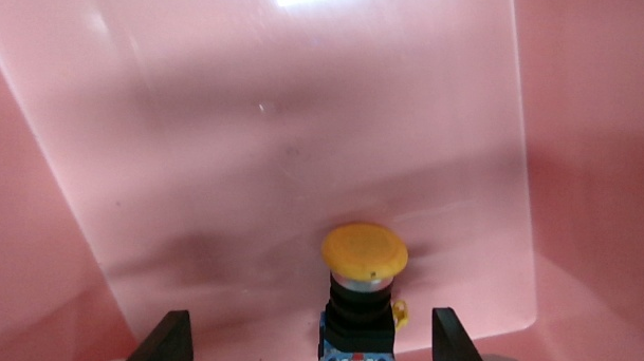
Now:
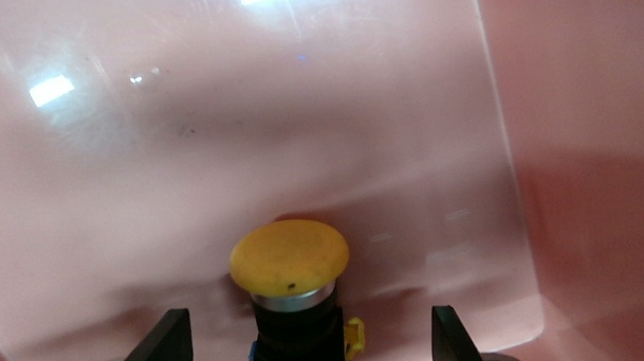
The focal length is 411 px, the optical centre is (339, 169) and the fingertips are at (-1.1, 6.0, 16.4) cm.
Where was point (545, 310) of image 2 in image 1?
[538, 306]
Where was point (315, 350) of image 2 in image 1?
[375, 321]
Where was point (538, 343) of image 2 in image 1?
[531, 333]
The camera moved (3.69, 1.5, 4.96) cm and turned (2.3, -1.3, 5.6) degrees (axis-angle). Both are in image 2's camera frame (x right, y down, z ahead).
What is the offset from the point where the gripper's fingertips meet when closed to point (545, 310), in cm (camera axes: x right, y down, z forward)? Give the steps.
Same point in image 1: (538, 306)
Lens distortion: small, but the shift is too small to rely on once the turn is undone
Depth ≈ 16.3 cm
Right of the camera = (x − centre x) × depth / focal length = (545 − 339) × 16.3 / 411 = 8.2 cm
Down from the camera = (y − centre y) × depth / focal length = (310 − 169) × 16.3 / 411 = 5.6 cm
From the fingertips = (right, down, depth) − fingertips = (8.2, 5.6, 16.3) − (-1.1, 6.0, 16.4) = (9.3, -0.4, -0.1) cm
Would the fingertips close on that exact spot? no
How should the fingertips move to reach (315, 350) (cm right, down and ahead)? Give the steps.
Same point in image 1: (375, 321)
Lens distortion: small
With the camera's turn undone = (375, 321) rotated by (-2.3, 1.3, -5.6) degrees = (401, 336)
Parallax in x = 401 − 315 = 86 px
Pixels from centre = 401 − 339 = 62 px
Depth = (focal length × move right − pixels from centre × move ahead) / parallax = (411 × 3.69 − 62 × 4.96) / 86 = (1516.59 − 307.52) / 86 = 1209.07 / 86 = 14.1 cm
Right of the camera = (x − centre x) × depth / focal length = (315 − 339) × 14.1 / 411 = -0.8 cm
Down from the camera = (y − centre y) × depth / focal length = (350 − 169) × 14.1 / 411 = 6.2 cm
From the fingertips = (right, down, depth) − fingertips = (-0.8, 6.2, 14.1) − (-1.1, 6.0, 16.4) = (0.3, 0.2, -2.3) cm
Would the fingertips close on that exact spot? yes
